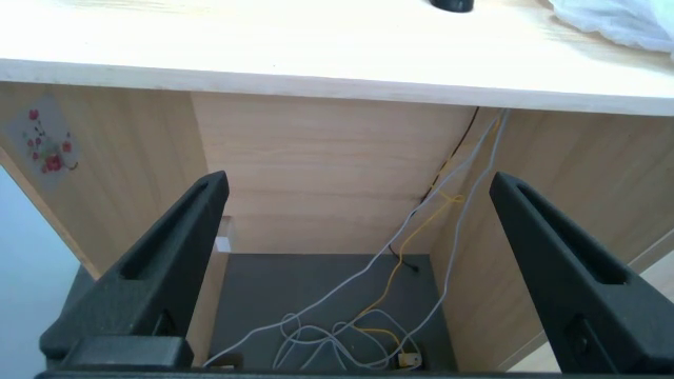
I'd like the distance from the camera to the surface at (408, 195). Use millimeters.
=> That's 1053 mm.
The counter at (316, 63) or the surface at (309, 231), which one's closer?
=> The counter at (316, 63) is nearer the lens.
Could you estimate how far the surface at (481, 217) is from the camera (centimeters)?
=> Maybe 92.6 cm.
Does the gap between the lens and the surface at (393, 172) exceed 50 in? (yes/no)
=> No.
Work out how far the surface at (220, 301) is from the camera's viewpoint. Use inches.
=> Looks like 43.4 in.
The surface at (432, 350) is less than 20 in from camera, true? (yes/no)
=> No.
